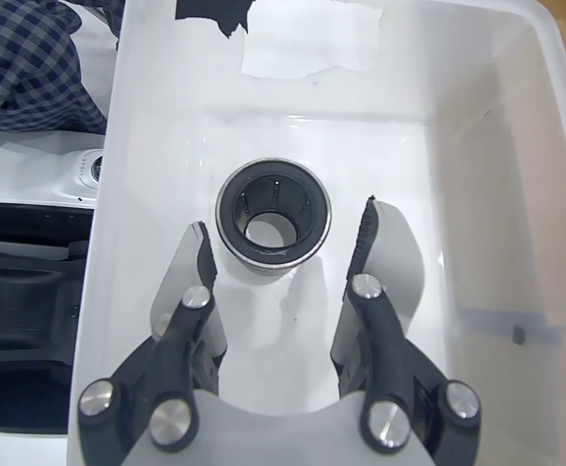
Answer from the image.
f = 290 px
Please report the distance between the lens and the surface at (501, 145).
(1) 5 cm
(2) 15 cm
(3) 8 cm
(4) 3 cm
Answer:
(2) 15 cm
Give me the range from the camera to the surface at (533, 210).
(1) 6 cm
(2) 13 cm
Answer:
(2) 13 cm
depth from camera for the surface at (56, 237)
(1) 50 cm
(2) 32 cm
Answer:
(1) 50 cm
Distance of the surface at (342, 202) from the lens?
(1) 31 cm
(2) 20 cm
Answer:
(2) 20 cm
Check: the surface at (420, 221) nearer than 40 cm to camera?
(1) Yes
(2) No
Answer:
(1) Yes
From this vantage point, how far off is the surface at (413, 2)?
(1) 20 cm
(2) 47 cm
(3) 30 cm
(4) 13 cm
Answer:
(4) 13 cm
I want to know how far the surface at (180, 458) is from the camera.
(1) 5 cm
(2) 14 cm
(3) 9 cm
(4) 23 cm
Answer:
(1) 5 cm
